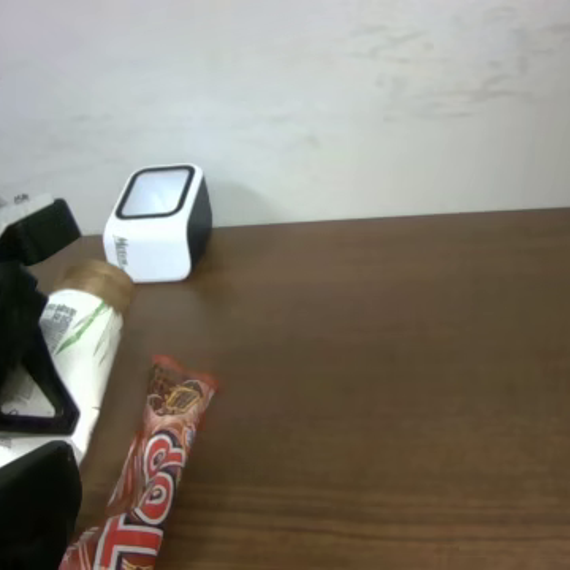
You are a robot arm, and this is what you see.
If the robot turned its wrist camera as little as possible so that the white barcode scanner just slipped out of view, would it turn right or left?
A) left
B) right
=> B) right
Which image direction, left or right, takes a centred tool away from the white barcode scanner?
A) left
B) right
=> B) right
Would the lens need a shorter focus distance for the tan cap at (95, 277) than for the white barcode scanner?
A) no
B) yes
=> B) yes
